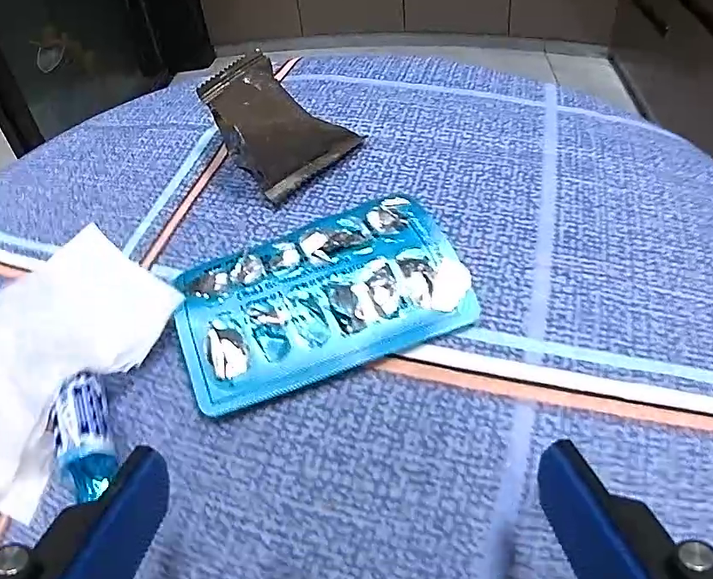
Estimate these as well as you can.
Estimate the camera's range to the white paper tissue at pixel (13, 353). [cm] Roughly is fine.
16cm
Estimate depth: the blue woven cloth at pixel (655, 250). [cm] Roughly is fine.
18cm
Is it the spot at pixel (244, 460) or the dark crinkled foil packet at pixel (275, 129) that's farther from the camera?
the dark crinkled foil packet at pixel (275, 129)
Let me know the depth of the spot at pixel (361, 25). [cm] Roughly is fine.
139cm
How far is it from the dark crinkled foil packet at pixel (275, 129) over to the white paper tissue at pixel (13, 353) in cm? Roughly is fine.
14cm
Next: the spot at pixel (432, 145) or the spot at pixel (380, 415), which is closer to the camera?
the spot at pixel (380, 415)
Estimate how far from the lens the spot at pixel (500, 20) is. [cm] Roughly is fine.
132cm
